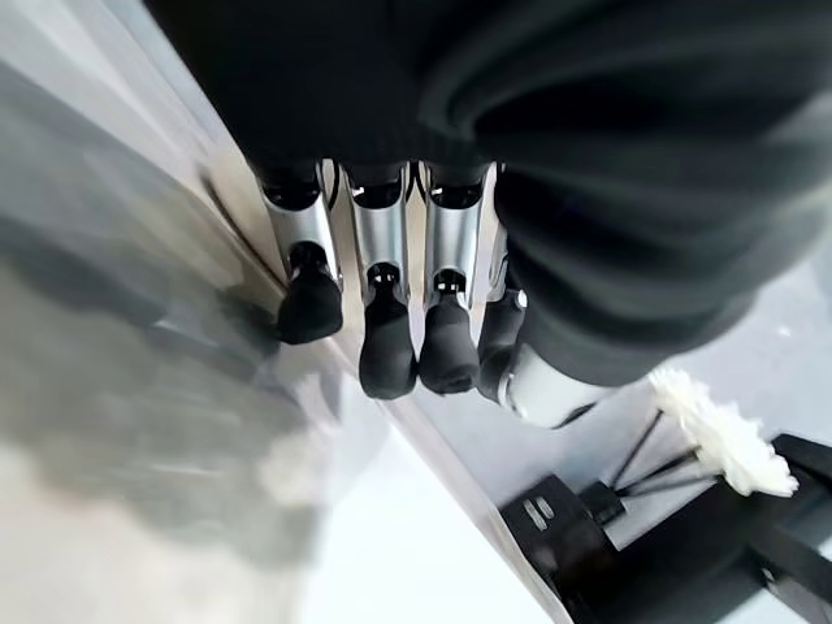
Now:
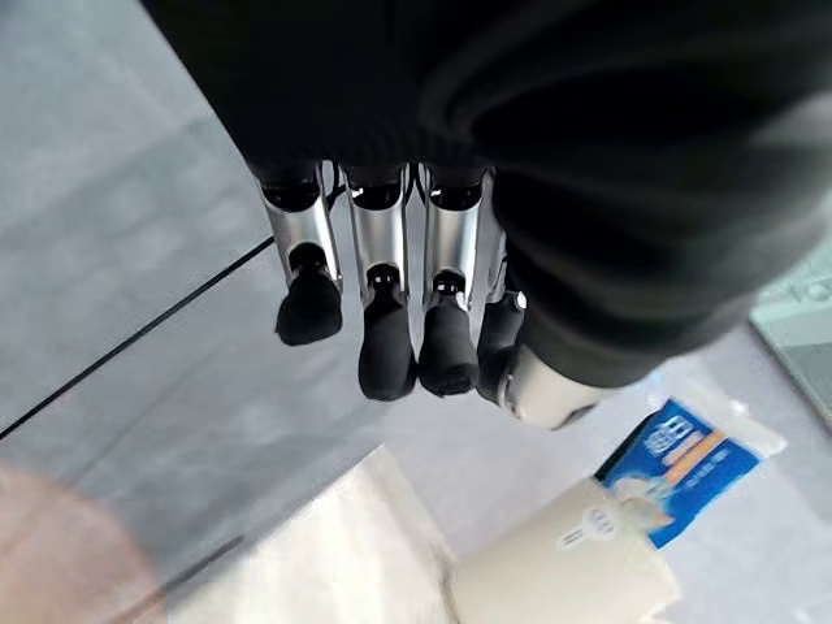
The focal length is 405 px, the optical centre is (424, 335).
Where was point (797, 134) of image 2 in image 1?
on the gripper
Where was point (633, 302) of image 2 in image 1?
on the gripper
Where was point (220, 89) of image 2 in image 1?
on the gripper
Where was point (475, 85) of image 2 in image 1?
on the gripper
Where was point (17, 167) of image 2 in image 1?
out of view
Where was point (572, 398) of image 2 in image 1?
on the gripper
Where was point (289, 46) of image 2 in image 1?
on the gripper
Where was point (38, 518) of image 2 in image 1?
out of view
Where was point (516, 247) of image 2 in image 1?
on the gripper
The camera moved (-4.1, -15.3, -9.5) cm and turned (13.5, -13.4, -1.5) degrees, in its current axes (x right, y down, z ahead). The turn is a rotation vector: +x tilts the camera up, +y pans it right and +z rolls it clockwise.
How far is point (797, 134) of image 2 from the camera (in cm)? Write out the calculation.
Same point in image 1: it moves with the camera, so can't triangulate
Estimated depth: about 4.1 cm
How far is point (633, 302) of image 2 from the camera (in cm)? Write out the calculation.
Same point in image 1: it moves with the camera, so can't triangulate
Estimated depth: about 6.3 cm
